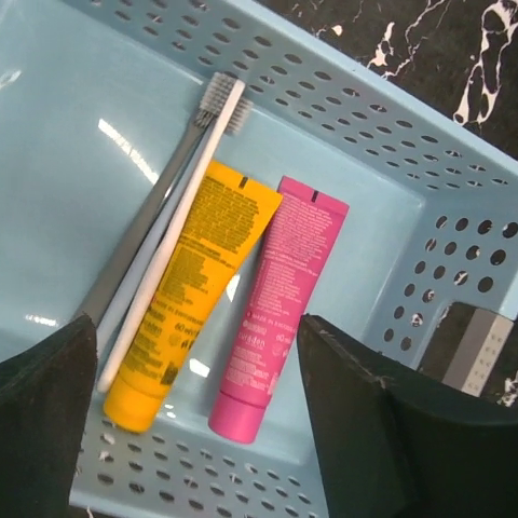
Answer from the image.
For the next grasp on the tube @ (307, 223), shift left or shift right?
Right

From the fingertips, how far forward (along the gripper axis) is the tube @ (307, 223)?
10.9 centimetres

